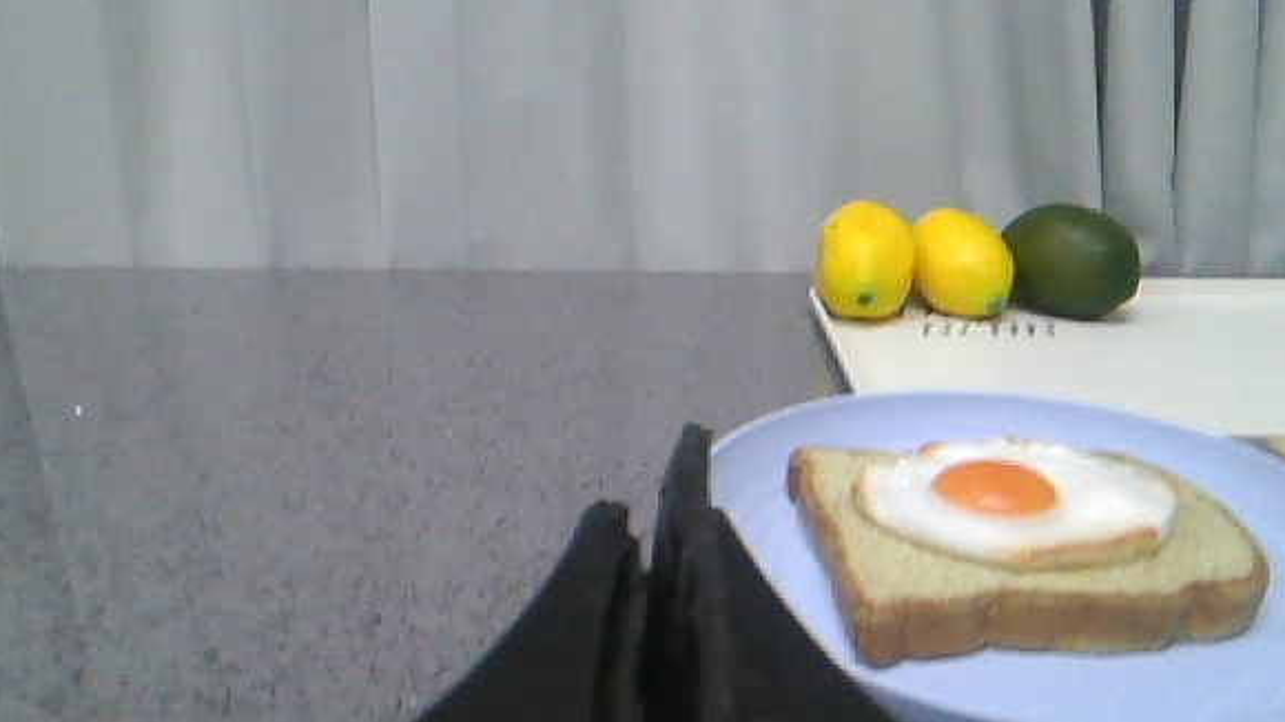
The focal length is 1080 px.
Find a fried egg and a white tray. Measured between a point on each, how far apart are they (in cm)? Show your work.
Fried egg: at (1006, 501), depth ≈ 35.6 cm
White tray: at (1237, 357), depth ≈ 60.5 cm
Difference across the image ≈ 20.8 cm
Depth difference = 60.5 - 35.6 = 24.9 cm
Distance = sqrt(difference across the image^2 + depth difference^2) = sqrt(20.8^2 + 24.9^2) = 32.4 cm
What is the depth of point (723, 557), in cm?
10.7
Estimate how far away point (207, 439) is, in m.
0.50
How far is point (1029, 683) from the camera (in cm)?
31.8
